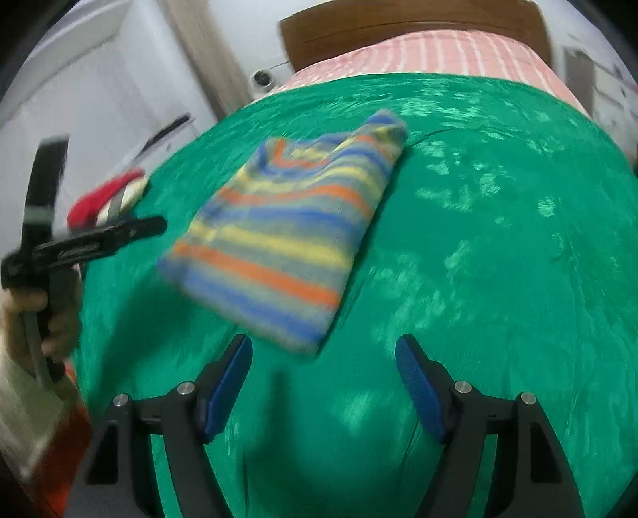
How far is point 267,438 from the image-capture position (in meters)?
0.10

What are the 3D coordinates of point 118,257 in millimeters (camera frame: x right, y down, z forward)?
(-346, -27, 312)

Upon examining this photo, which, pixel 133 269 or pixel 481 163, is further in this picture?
pixel 133 269

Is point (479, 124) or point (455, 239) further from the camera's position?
point (479, 124)

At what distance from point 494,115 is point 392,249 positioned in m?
0.34

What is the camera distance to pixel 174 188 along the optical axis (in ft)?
1.36

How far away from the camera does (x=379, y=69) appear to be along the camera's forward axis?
82.3cm

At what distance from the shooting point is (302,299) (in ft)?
0.46

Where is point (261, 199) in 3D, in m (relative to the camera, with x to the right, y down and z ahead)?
(-0.059, -0.073, 0.229)

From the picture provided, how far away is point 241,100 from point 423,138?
2.30 meters

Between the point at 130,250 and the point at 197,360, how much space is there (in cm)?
28.8

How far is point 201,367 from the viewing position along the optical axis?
137 millimetres

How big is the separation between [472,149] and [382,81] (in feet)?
1.76

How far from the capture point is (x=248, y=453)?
9.6cm

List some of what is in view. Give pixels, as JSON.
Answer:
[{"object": "headboard", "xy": [414, 28]}]

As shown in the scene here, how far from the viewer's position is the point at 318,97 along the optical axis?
53.5 centimetres

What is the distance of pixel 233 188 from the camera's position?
10.08 inches

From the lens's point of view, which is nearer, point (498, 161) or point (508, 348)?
point (508, 348)
